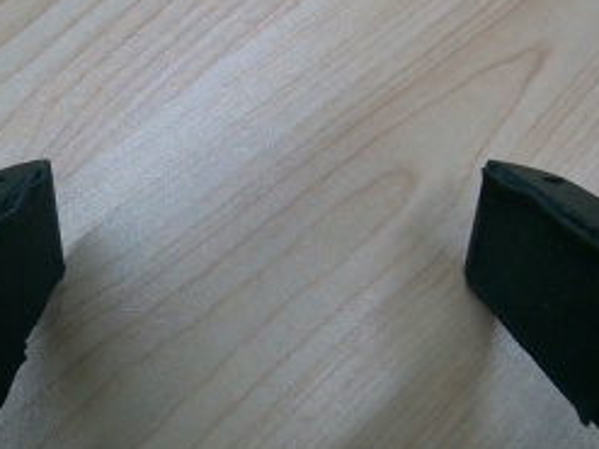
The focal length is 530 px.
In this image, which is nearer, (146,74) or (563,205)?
(563,205)

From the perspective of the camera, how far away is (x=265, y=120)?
0.114m

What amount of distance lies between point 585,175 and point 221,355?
0.277 feet

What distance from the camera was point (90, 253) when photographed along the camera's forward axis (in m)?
0.098

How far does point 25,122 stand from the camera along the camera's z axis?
107mm

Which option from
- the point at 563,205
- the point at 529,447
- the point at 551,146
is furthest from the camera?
the point at 551,146

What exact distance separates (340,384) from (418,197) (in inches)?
1.62

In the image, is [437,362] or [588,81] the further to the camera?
[588,81]

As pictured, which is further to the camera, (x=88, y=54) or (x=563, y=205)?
(x=88, y=54)

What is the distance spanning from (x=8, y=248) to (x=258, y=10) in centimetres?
8.5

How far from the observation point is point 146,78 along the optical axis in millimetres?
115

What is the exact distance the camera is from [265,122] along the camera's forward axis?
114mm

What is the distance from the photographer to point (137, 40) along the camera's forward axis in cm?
11.9

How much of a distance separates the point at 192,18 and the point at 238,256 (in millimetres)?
61

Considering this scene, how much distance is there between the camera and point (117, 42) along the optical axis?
0.386 ft

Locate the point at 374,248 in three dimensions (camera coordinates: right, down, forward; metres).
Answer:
(0.014, 0.005, 0.106)

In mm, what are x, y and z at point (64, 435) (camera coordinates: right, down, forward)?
(-40, 36, 86)

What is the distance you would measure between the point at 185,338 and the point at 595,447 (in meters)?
0.072

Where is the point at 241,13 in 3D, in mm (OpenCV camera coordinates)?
(-14, -51, 125)

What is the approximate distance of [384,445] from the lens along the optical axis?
9.3 cm

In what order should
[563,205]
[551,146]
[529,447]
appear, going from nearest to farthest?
[563,205] < [529,447] < [551,146]

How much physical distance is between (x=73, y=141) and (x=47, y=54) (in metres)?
0.025

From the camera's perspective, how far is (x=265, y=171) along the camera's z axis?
0.110m
